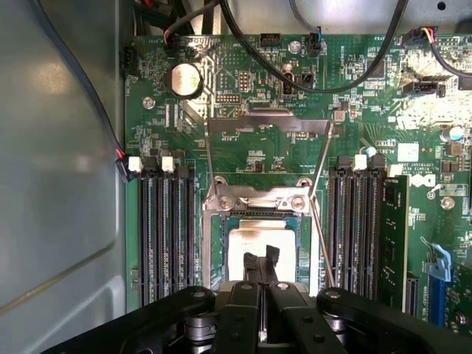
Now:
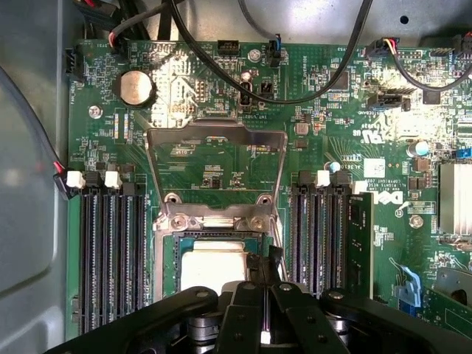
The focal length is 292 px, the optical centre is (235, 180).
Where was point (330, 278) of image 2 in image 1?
[364, 254]
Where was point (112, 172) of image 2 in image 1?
[167, 158]
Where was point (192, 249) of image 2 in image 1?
[237, 227]
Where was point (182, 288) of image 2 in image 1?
[229, 261]
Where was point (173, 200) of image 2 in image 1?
[219, 182]
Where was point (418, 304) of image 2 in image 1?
[448, 279]
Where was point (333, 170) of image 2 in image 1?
[369, 155]
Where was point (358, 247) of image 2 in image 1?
[392, 225]
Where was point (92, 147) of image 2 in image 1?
[146, 135]
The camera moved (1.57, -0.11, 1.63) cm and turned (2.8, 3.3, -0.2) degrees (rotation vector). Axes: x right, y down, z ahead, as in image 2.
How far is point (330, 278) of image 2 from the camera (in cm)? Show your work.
In image 1: (364, 254)
Lens distortion: small
With the camera's turn undone = (364, 254) rotated by (-2.8, -3.3, 0.2) degrees = (346, 268)
Shift in x = 346 - 330 = 16 px
Pixels from centre = 346 - 235 = 111 px
Depth = (focal length · move right - pixels from centre · move ahead) / shift = (292 · 1.57 - 111 · 1.63) / 16 = (458.44 - 180.93) / 16 = 277.51 / 16 = 17.3 cm
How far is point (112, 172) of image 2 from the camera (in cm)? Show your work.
In image 1: (167, 158)
Lens distortion: small
With the camera's turn undone = (167, 158) rotated by (-2.8, -3.3, 0.2) degrees = (149, 172)
Shift in x = 149 - 112 = 37 px
Pixels from centre = 149 - 235 = -86 px
Depth = (focal length · move right - pixels from centre · move ahead) / shift = (292 · 1.57 - (-86) · 1.63) / 37 = (458.44 - (-140.18)) / 37 = 598.62 / 37 = 16.2 cm
